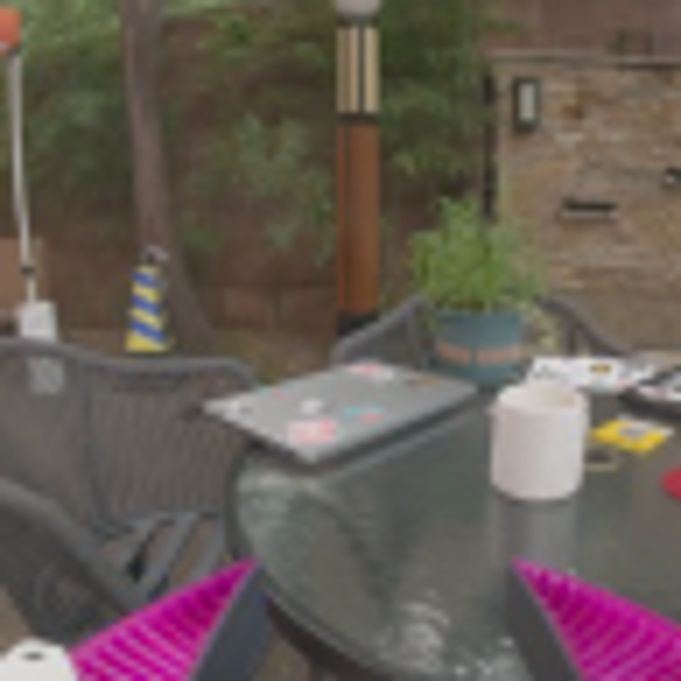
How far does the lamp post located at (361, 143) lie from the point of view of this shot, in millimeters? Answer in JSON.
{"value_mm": 2757}

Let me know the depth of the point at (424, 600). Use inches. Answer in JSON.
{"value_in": 17.0}

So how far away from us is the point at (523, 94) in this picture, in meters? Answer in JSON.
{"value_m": 3.254}

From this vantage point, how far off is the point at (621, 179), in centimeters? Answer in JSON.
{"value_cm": 322.8}

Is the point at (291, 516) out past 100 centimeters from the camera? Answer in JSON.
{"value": false}

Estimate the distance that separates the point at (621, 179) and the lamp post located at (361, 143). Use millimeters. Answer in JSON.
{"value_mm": 1607}

